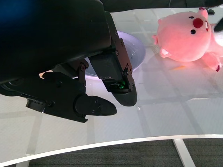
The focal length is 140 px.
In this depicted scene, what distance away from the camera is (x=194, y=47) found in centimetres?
29.3

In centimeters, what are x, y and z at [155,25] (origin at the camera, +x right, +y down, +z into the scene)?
(15.2, -21.1, 49.6)

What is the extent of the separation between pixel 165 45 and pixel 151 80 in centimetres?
8.8

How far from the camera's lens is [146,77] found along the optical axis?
0.310 m

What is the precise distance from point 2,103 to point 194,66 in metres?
0.427

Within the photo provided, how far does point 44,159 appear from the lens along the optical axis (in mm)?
856

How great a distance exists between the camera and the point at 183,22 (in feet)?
0.956

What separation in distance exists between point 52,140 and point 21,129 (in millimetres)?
58

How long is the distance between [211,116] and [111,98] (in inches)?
7.27

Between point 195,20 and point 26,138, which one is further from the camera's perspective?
point 195,20

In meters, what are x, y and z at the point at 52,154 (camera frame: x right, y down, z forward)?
(-0.091, 0.107, 0.206)

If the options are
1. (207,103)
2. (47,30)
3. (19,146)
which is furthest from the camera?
(207,103)

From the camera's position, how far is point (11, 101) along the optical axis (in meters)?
0.257

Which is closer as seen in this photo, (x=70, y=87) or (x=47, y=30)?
(x=47, y=30)

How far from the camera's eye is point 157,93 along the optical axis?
280 mm

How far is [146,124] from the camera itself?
23.4cm

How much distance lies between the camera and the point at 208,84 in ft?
0.991

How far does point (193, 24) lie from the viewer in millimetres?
283

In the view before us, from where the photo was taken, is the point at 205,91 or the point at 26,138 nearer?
the point at 26,138

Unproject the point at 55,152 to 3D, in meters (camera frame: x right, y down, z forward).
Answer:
(-0.086, 0.103, 0.205)

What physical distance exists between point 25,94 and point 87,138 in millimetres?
163

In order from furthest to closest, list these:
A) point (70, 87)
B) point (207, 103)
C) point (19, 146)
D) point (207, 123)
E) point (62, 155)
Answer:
point (62, 155)
point (207, 103)
point (207, 123)
point (19, 146)
point (70, 87)

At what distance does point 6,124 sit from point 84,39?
238 mm
